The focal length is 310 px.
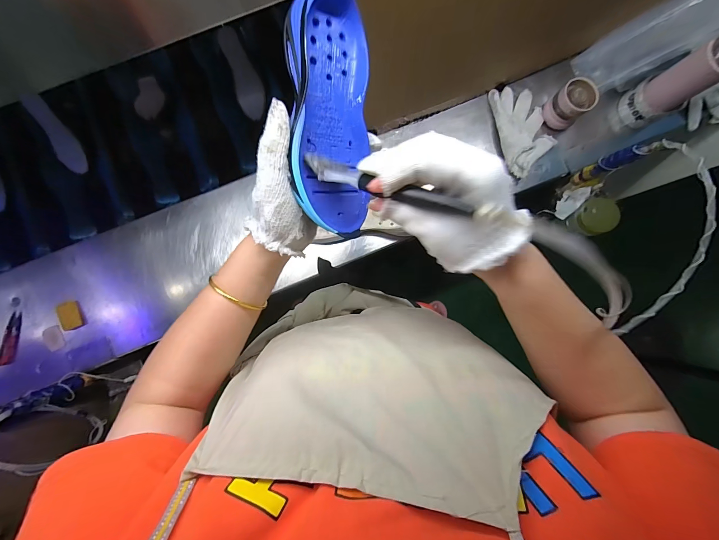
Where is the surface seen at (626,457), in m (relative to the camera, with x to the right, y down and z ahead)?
(0.179, 0.126, 0.211)

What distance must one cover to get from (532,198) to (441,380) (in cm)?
64.7

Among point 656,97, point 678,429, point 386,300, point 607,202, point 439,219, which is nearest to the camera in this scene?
point 439,219

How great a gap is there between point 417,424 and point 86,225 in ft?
2.66

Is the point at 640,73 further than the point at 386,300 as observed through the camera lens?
Yes

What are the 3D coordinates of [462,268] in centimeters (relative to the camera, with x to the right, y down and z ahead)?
(7.9, -0.1, 23.9)

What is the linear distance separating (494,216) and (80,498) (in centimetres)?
30.9

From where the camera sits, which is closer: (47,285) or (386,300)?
(386,300)

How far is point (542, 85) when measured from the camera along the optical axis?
65.3 centimetres

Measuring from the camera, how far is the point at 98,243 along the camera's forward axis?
63.1 cm

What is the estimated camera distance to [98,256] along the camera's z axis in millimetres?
630

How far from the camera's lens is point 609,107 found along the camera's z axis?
2.193ft

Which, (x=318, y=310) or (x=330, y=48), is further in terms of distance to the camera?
(x=318, y=310)

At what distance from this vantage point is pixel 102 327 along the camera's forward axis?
2.030ft

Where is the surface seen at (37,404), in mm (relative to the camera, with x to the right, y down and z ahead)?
(-521, 217, 509)

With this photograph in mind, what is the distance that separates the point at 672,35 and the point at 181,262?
961 millimetres

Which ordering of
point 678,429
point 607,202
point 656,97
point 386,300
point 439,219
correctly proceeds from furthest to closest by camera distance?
1. point 607,202
2. point 656,97
3. point 386,300
4. point 678,429
5. point 439,219

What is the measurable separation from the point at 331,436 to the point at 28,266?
788 mm

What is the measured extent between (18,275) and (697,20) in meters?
1.28

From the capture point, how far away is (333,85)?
275 mm

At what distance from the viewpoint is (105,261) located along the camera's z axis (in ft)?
2.05

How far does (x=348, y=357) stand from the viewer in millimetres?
259

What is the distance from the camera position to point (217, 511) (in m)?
0.17
